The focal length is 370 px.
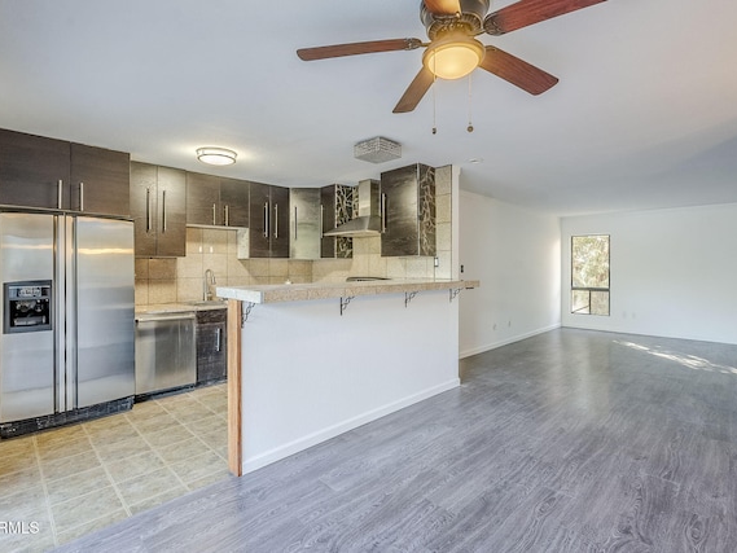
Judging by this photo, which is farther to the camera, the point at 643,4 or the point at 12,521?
the point at 12,521

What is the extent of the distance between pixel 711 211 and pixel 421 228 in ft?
20.5

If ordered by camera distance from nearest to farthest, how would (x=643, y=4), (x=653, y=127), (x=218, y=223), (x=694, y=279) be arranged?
(x=643, y=4)
(x=653, y=127)
(x=218, y=223)
(x=694, y=279)

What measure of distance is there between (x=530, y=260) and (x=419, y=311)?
4621mm

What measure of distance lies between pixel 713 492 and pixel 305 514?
247 centimetres

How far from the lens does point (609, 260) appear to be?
806 centimetres

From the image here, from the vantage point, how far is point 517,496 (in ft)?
7.42

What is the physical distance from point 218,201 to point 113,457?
2905 millimetres

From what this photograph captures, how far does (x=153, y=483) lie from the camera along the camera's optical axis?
2.33 m

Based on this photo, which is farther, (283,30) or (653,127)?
(653,127)

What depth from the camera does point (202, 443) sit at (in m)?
2.87

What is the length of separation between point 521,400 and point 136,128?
4.33m

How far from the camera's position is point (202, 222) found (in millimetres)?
4368

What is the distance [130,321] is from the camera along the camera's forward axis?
138 inches

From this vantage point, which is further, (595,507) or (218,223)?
(218,223)

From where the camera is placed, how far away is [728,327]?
6805 mm

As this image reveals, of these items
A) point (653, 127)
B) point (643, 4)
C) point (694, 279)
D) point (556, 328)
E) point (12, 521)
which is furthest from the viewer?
point (556, 328)

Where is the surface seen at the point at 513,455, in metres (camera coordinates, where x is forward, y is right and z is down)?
(2.75, 1.06, 1.31)

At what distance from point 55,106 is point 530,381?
205 inches

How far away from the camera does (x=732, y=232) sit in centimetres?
669

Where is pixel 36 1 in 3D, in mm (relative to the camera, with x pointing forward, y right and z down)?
(1547, -1413, -1170)

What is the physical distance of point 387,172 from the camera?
171 inches

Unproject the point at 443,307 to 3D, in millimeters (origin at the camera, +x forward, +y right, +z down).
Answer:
(4138, 827, 343)
